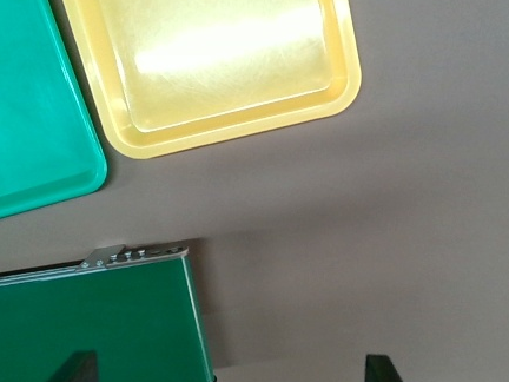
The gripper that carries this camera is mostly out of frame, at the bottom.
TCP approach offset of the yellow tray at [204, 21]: 32 centimeters
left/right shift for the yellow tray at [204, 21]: Left 5 centimeters
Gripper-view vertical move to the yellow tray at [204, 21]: Up
